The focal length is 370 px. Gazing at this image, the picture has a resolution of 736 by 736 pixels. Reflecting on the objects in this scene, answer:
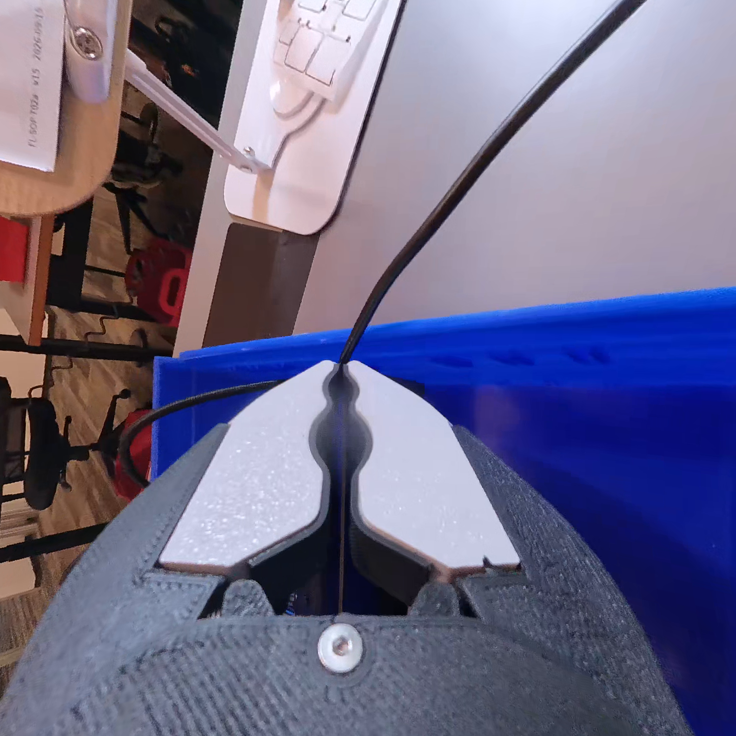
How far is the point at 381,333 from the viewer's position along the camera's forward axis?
0.444 feet

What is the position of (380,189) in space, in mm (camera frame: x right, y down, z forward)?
(7, -120, 263)

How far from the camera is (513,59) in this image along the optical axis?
21.4cm

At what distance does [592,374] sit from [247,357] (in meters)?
0.151

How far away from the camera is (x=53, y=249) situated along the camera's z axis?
49.10 inches

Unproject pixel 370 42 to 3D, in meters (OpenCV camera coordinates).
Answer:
(0.000, -0.220, 0.271)

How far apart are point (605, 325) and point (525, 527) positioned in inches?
2.03

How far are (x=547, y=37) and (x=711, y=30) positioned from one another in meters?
0.068

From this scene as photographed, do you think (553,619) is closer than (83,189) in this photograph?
Yes

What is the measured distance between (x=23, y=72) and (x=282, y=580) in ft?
0.745

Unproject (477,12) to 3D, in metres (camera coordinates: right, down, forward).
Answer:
(0.060, -0.198, 0.229)

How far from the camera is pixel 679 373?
13.5cm

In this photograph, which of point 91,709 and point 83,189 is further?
point 83,189

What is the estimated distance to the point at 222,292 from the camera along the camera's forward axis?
1.243ft

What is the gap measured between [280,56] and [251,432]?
349 mm

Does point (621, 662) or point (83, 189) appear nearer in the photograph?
point (621, 662)

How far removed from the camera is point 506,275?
20.8 centimetres

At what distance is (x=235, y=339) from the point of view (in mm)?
361

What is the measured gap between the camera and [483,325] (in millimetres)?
111

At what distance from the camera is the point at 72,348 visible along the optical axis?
1.520m

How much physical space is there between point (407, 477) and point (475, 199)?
19.1 cm
